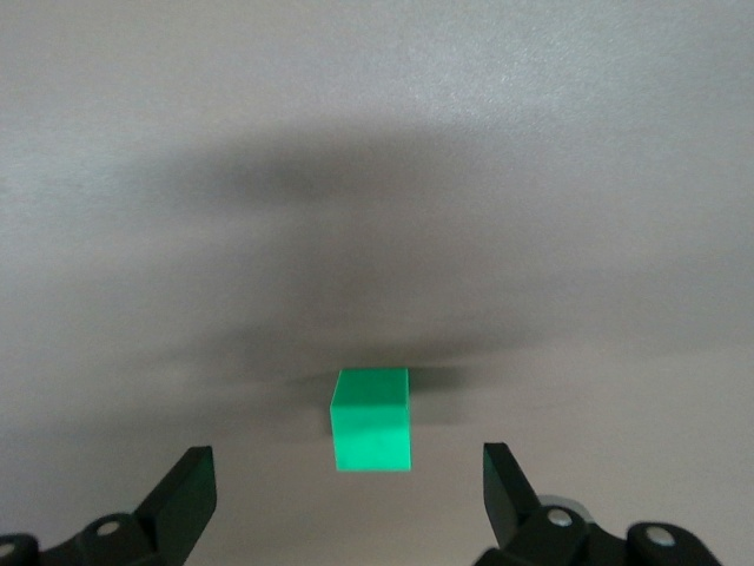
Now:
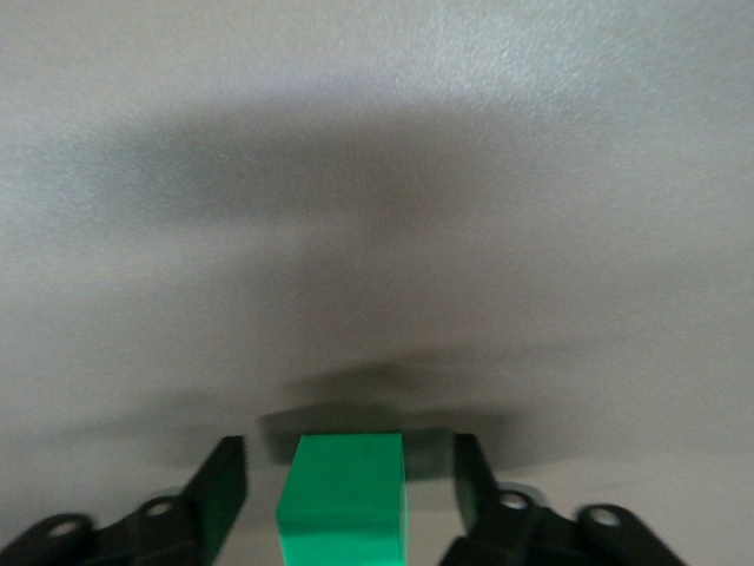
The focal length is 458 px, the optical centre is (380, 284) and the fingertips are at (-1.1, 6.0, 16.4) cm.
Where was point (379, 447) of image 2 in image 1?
[394, 375]
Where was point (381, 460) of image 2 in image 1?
[395, 382]
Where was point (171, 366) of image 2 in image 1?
[227, 312]
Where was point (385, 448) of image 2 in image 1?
[398, 376]
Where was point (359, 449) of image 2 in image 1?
[378, 375]
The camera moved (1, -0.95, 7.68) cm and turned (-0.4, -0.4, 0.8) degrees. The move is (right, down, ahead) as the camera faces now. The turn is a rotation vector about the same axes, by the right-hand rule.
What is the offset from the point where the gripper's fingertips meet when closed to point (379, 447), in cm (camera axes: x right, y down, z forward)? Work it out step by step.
In image 1: (394, 375)
Lens distortion: small
Corrected for the turn = (394, 375) rotated by (0.4, 0.4, -0.8) degrees = (398, 371)
Shift in y = 371 - 447 = -76 px
Pixels from centre = 371 - 284 = 87 px
Depth = (focal length · move down - pixels from centre · move ahead) / shift = (458 · (-0.95) - 87 · 7.68) / (-76) = (-435.1 - 668.16) / (-76) = -1103.26 / (-76) = 14.5 cm
Right of the camera = (x - centre x) · depth / focal length = (379 - 380) · 14.5 / 458 = 0.0 cm
Down from the camera = (y - centre y) · depth / focal length = (447 - 284) · 14.5 / 458 = 5.2 cm
From the fingertips = (right, down, depth) - fingertips = (0.0, 5.2, 14.5) - (-1.1, 6.0, 16.4) = (1.1, -0.8, -1.9) cm
Between the fingers? yes
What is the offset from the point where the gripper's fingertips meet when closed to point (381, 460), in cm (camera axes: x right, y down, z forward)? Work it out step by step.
In image 1: (395, 382)
Lens distortion: small
Corrected for the turn = (395, 382) rotated by (0.4, 0.4, -0.8) degrees = (400, 378)
Shift in y = 378 - 460 = -82 px
Pixels from centre = 378 - 284 = 94 px
Depth = (focal length · move down - pixels from centre · move ahead) / shift = (458 · (-0.95) - 94 · 7.68) / (-82) = (-435.1 - 721.92) / (-82) = -1157.02 / (-82) = 14.1 cm
Right of the camera = (x - centre x) · depth / focal length = (381 - 380) · 14.1 / 458 = 0.0 cm
Down from the camera = (y - centre y) · depth / focal length = (460 - 284) · 14.1 / 458 = 5.4 cm
From the fingertips = (right, down, depth) - fingertips = (0.0, 5.4, 14.1) - (-1.1, 6.0, 16.4) = (1.1, -0.6, -2.3) cm
Between the fingers? yes
